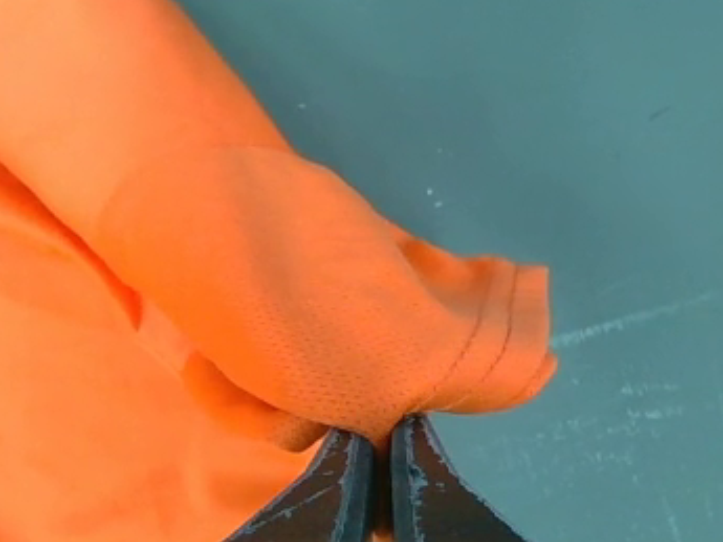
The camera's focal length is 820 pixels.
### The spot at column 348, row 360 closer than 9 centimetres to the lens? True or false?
false

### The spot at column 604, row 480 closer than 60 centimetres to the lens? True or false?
true

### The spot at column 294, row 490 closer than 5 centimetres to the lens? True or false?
false

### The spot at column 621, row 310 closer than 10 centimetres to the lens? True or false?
false

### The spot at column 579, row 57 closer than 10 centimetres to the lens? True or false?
false

